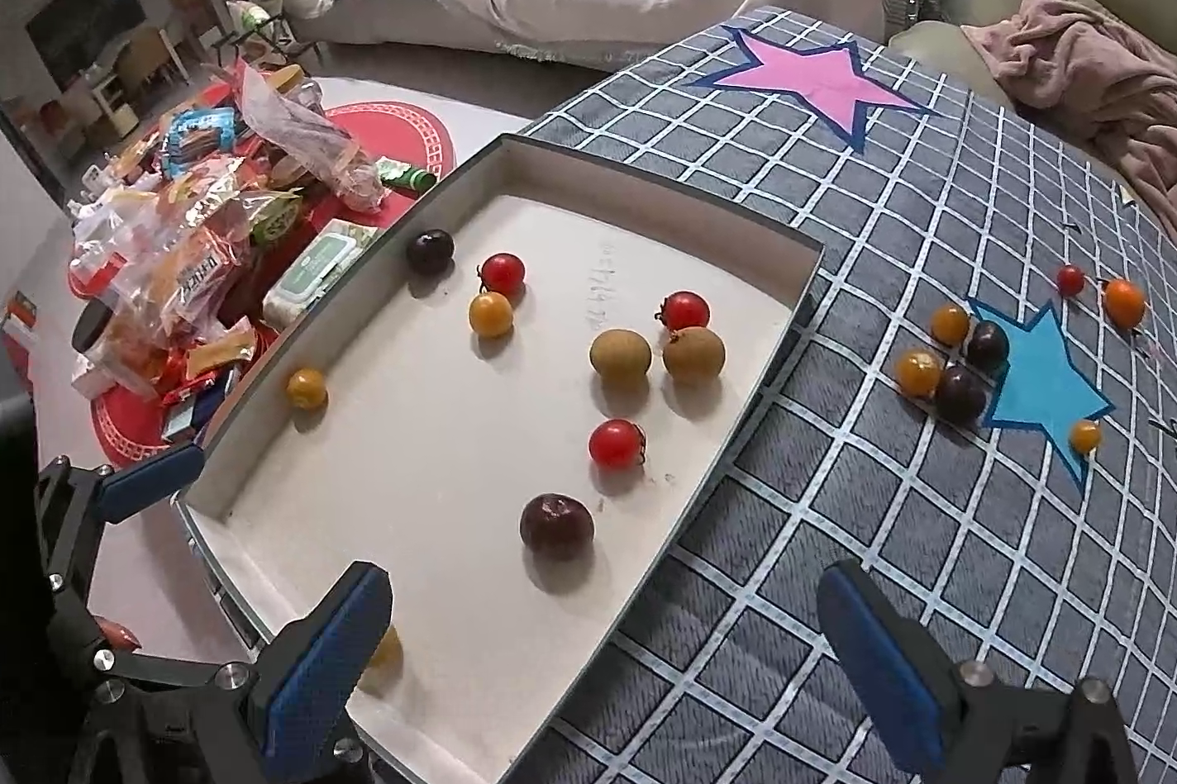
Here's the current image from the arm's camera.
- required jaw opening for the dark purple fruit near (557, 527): 1 in
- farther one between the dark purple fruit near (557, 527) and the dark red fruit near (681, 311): The dark red fruit
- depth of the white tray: 9 in
